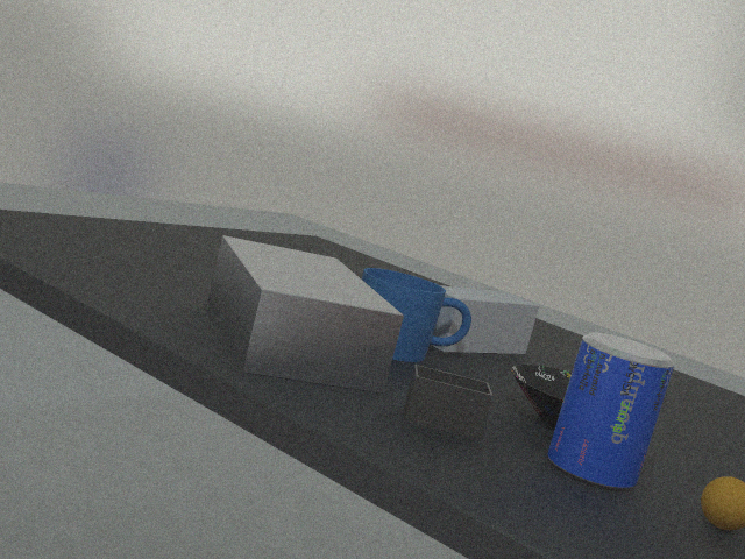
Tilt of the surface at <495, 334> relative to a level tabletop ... 90 degrees
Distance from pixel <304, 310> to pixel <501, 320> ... 377 millimeters
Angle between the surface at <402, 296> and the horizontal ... 89 degrees
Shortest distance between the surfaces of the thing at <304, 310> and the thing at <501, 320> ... 113 millimeters
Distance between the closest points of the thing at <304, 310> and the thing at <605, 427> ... 155 millimeters
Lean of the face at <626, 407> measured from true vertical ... 0 degrees
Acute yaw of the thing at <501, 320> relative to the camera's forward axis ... 47 degrees
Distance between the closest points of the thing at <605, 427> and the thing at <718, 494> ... 49 millimeters
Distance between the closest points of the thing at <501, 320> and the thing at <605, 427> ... 282 millimeters
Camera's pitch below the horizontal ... 10 degrees
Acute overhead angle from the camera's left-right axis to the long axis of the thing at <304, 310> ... 73 degrees
